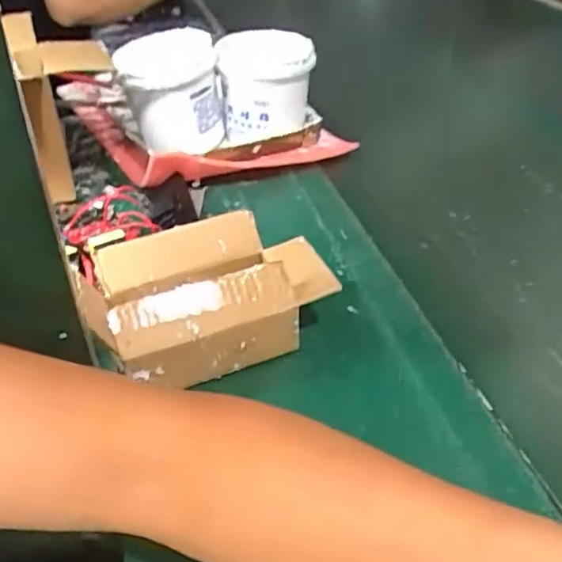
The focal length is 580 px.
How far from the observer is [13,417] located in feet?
0.874

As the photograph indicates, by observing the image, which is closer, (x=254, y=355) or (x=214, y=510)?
(x=214, y=510)

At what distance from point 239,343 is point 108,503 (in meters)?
0.197

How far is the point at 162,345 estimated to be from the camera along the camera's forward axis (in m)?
0.444

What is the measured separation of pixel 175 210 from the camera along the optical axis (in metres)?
0.607

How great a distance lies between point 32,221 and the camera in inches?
11.63

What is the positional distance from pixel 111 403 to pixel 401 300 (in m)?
0.334

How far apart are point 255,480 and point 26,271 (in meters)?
0.164

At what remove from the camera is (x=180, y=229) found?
0.508 meters

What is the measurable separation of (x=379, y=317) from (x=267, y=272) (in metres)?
0.127

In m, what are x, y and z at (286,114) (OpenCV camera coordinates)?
(0.007, -0.207, 0.722)

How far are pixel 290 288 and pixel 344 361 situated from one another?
0.249 feet

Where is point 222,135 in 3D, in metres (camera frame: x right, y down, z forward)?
(-0.080, -0.200, 0.801)

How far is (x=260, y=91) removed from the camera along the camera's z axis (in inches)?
27.69

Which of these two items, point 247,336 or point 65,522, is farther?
point 247,336

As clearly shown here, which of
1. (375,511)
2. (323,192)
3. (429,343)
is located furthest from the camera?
(323,192)

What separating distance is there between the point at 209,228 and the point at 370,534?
12.07 inches

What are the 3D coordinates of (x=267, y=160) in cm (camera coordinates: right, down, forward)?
(-1.8, -15.4, 74.4)

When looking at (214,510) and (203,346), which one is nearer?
(214,510)

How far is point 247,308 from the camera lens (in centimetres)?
45.5

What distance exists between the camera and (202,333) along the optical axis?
446 mm

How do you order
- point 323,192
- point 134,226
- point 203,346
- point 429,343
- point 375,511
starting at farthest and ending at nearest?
point 323,192 > point 134,226 > point 429,343 > point 203,346 > point 375,511

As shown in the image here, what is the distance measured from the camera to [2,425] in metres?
0.265
